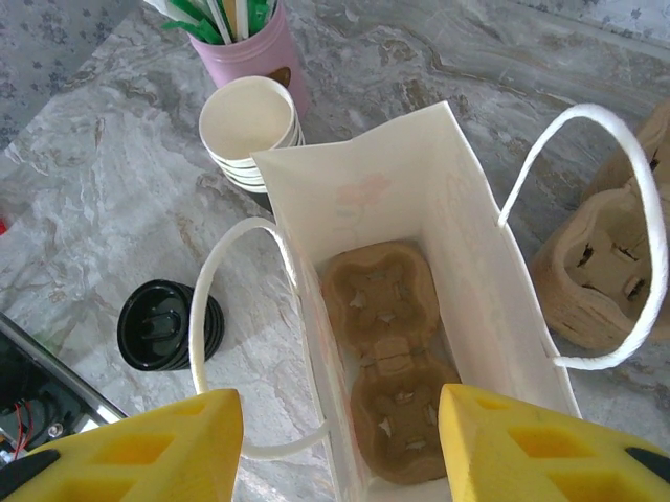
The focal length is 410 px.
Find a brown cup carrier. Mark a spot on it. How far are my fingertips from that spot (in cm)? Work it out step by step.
Where the fingertips would meet: pixel (341, 406), depth ≈ 9.3 cm
Brown cup carrier: pixel (380, 297), depth ≈ 42.7 cm
Forward = object depth − fingertip depth = 42.7 − 9.3 = 33.4 cm
Right of the fingertips ≈ 4.5 cm
Down from the fingertips ≈ 1.3 cm
Straight-line distance = √(forward² + right² + down²) = √(33.4² + 4.5² + 1.3²) = 33.7 cm
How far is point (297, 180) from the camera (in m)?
0.238
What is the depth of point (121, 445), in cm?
7.0
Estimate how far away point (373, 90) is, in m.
0.548
